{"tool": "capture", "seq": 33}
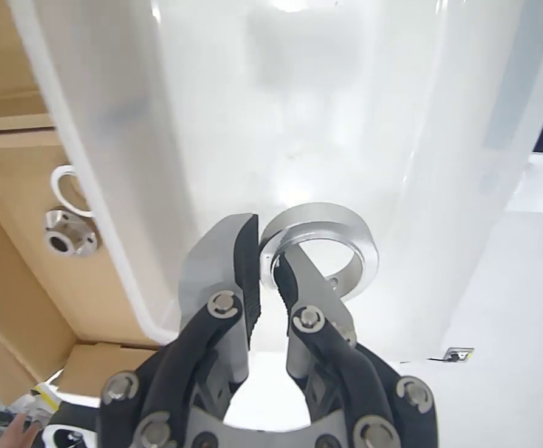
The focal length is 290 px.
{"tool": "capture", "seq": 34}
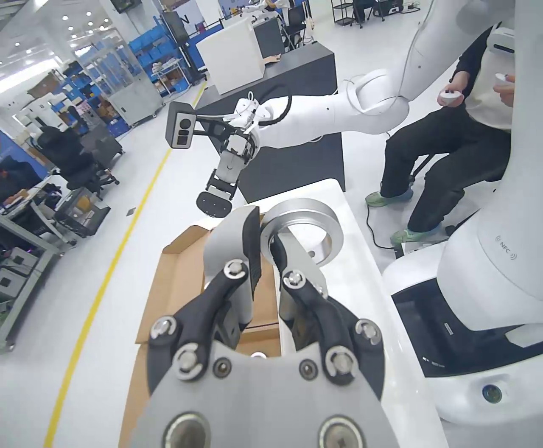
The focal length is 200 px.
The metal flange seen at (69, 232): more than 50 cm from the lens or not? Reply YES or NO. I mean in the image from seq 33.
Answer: NO
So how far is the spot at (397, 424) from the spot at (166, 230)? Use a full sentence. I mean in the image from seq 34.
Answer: The estimated distance from the spot at (166, 230) to the spot at (397, 424) is 213.7 cm.
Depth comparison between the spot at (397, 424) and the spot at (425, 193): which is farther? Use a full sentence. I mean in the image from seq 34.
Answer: Of the spot at (397, 424) and the spot at (425, 193), the one farther from the camera is the spot at (425, 193).
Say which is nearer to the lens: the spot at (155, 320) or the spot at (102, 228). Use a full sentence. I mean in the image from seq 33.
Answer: Of the spot at (155, 320) and the spot at (102, 228), nearest the camera position is the spot at (102, 228).
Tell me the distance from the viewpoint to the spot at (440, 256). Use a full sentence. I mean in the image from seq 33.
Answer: The camera is separated from the spot at (440, 256) by 17.4 cm.
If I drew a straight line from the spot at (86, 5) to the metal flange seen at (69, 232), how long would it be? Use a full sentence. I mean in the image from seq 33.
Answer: The estimated distance from the metal flange seen at (69, 232) to the spot at (86, 5) is 20.3 cm.
